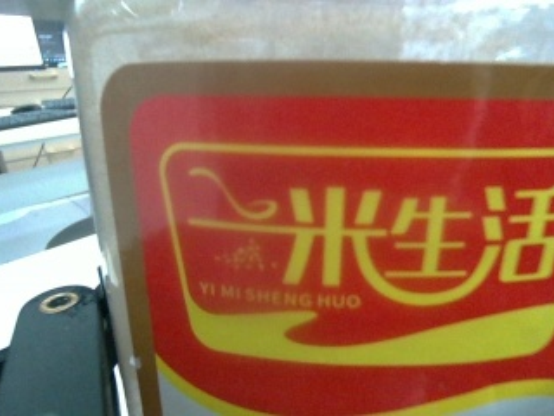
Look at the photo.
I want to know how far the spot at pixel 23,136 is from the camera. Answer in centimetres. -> 109.1 centimeters
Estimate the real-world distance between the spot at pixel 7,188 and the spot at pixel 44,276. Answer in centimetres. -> 137.1 centimeters
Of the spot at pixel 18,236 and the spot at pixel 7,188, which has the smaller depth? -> the spot at pixel 7,188
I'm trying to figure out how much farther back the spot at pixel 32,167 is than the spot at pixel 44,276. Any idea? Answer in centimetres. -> 127.2 centimeters
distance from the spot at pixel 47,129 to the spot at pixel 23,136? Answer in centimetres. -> 8.3 centimeters
